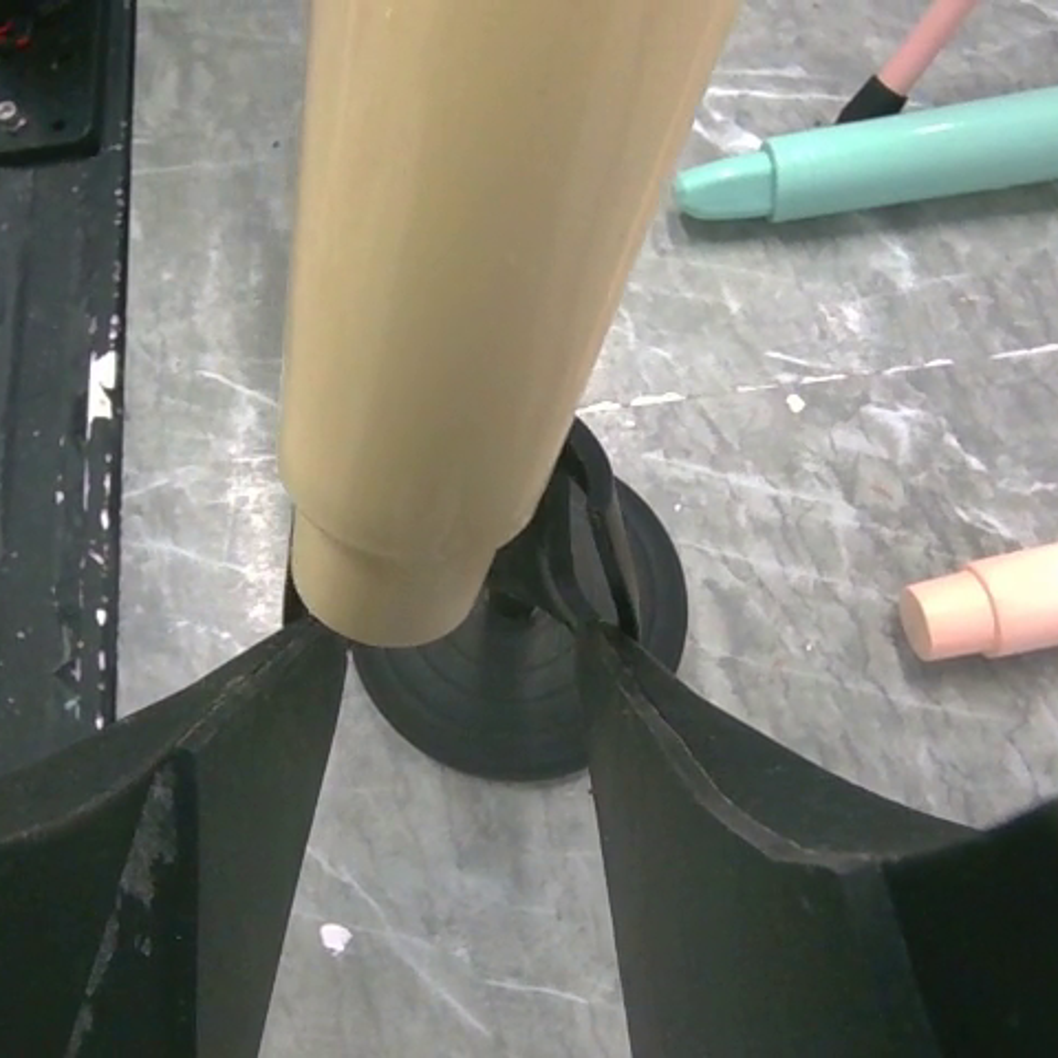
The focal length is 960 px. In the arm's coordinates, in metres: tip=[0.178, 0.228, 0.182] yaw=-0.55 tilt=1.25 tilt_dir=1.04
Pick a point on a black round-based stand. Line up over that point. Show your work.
Black round-based stand: at (474, 695)
Going straight down, the gripper lands at: (445, 644)
Error right in the image ~ -0.011 m (measured in the arm's xy plane; from this camera angle, the point appears right of the landing spot)
Error up in the image ~ 0.025 m (measured in the arm's xy plane; from this camera angle, the point appears below the landing spot)
Image right, in the arm's axes = (cos(yaw), sin(yaw)) = (cos(-0.55), sin(-0.55)) = (0.853, -0.523)
Image up, in the arm's axes = (-sin(yaw), cos(yaw)) = (0.523, 0.853)
Move = error right * image right + error up * image up = -0.011 * (0.853, -0.523) + 0.025 * (0.523, 0.853) = (0.004, 0.027) m
Goal = tip + move = (0.178, 0.228) + (0.004, 0.027) = (0.182, 0.255) m
Length of the move = sqrt(0.004**2 + 0.027**2) = 0.027 m
Lined up already (within 0.02 m)? 0.027 >= 0.02, so no
